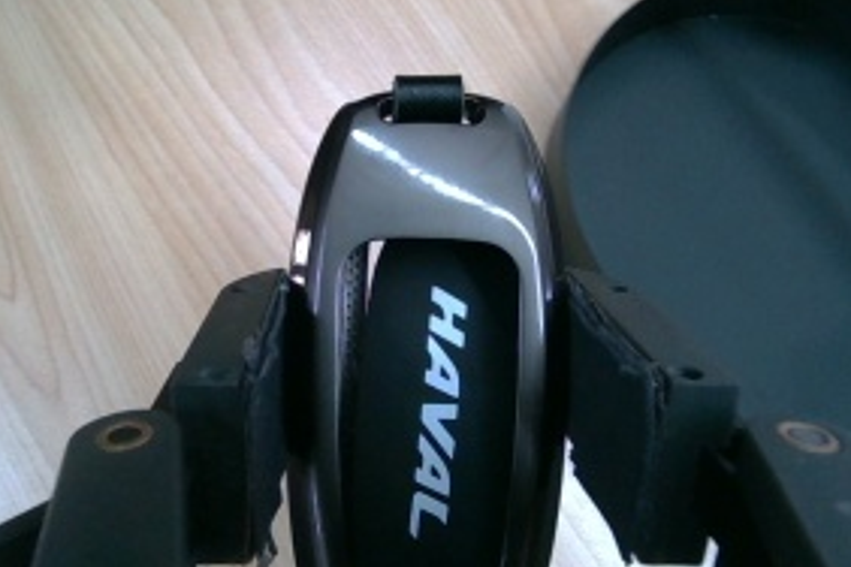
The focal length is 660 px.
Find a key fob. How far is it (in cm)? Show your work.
Location: (427, 420)
Edges: (303, 360), (544, 360)
Apparent size = 544 − 303 = 241 px
True size ≈ 3.2 cm
Depth = focal length × true size ÷ apparent size = 660 × 3.2 ÷ 241 = 8.8 cm
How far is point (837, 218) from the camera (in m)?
0.230
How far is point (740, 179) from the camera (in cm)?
23.4
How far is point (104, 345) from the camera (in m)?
0.223
